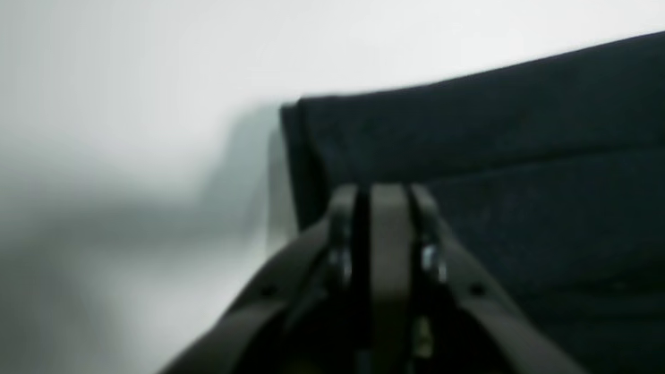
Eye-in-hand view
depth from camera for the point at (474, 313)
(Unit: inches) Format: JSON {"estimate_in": 3.0}
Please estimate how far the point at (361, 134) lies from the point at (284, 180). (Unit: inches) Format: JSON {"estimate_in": 1.6}
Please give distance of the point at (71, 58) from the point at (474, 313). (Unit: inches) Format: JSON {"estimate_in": 9.0}
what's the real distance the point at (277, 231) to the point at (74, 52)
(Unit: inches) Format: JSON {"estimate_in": 4.8}
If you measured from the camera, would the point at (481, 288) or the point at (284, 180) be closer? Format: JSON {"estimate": "point at (481, 288)"}
